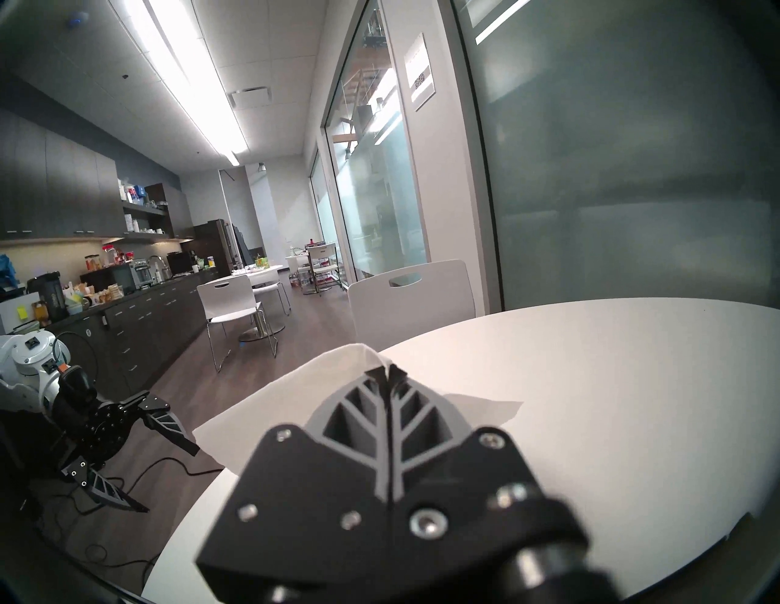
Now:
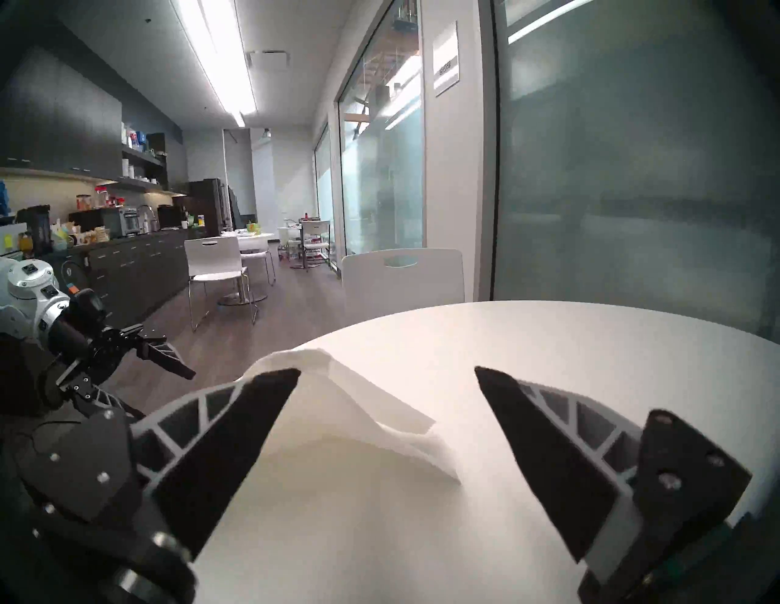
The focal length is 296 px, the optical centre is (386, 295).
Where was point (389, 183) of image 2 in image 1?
[387, 195]
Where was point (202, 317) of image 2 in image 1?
[225, 357]
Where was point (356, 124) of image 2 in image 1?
[346, 144]
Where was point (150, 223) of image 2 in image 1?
[162, 272]
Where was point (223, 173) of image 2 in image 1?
[226, 213]
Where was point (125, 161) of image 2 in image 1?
[127, 216]
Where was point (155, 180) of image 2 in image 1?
[160, 230]
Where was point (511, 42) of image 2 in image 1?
[479, 43]
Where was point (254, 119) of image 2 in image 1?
[247, 157]
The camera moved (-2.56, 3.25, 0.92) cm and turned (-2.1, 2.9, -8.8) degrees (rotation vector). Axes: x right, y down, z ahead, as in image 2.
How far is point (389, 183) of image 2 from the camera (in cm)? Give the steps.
In image 1: (387, 195)
Lens distortion: small
With the camera's turn undone = (387, 195) rotated by (2.1, -2.9, 8.8) degrees = (388, 183)
Disparity in x = 388 - 389 = -1 px, too small to triangulate
Depth by eye ≈ 228.1 cm
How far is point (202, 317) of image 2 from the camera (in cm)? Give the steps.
In image 1: (225, 357)
Lens distortion: too large to triangulate
Depth by eye ≈ 291.5 cm
